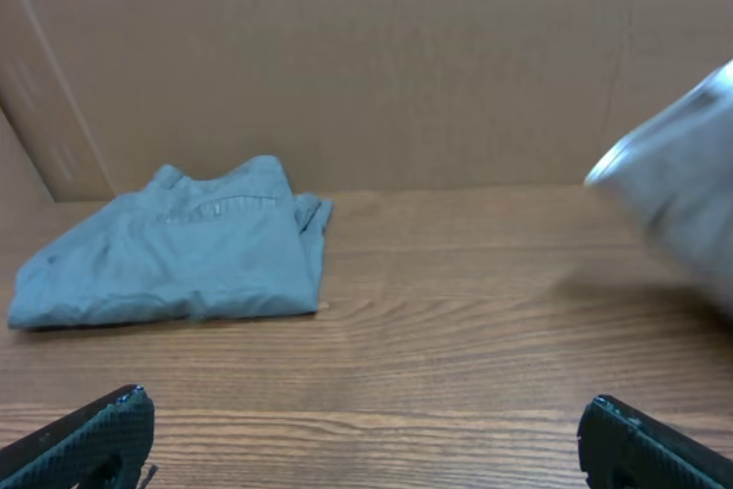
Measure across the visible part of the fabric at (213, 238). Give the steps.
Real span ≈ 27.7 cm
Edges: (45, 247), (323, 233)
Span in pixels = √((323 − 45)² + (247 − 233)²) = 278 px
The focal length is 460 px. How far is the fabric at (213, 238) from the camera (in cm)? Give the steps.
Distance from the camera = focal length × real span ÷ span in pixels = 460 × 27.7 ÷ 278 = 45.8 cm
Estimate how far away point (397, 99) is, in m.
0.543
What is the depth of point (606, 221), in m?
0.496
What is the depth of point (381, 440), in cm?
28.0
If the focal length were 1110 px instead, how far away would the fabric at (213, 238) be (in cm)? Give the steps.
Distance from the camera = focal length × real span ÷ span in pixels = 1110 × 27.7 ÷ 278 = 110.6 cm
